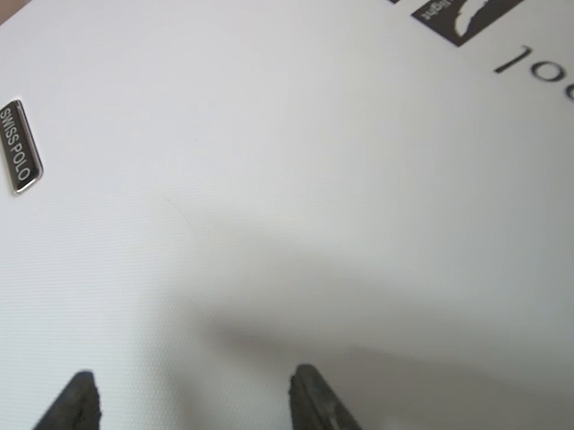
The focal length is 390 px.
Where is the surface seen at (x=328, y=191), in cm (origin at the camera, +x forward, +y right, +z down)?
(13.3, 1.2, -0.7)

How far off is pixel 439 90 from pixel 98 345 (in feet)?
0.455

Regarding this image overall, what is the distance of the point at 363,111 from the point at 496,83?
4.0 cm

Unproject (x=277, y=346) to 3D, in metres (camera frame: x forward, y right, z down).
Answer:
(0.123, -0.004, 0.036)

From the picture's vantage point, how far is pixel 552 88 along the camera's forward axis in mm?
136

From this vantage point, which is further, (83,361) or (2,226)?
(2,226)

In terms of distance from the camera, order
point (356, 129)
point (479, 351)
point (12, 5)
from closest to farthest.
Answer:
1. point (479, 351)
2. point (356, 129)
3. point (12, 5)

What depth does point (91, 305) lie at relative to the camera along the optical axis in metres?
0.129

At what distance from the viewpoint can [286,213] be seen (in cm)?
13.2

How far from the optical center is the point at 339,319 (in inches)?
4.82

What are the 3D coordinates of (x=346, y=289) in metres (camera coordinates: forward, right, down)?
(0.124, 0.015, 0.020)

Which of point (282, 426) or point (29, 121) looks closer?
point (282, 426)

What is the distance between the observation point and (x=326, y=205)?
13.1 centimetres

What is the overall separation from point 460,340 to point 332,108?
0.075 meters

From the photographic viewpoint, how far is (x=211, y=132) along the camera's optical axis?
147 mm

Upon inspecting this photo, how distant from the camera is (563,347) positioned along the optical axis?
117mm

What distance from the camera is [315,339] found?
0.401ft

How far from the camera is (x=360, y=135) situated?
138 mm

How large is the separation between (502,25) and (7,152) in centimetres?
21.2

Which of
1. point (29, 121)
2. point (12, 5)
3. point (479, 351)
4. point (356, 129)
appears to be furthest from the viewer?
point (12, 5)

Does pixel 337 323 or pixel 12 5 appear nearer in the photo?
pixel 337 323

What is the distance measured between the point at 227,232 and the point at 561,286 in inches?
3.47
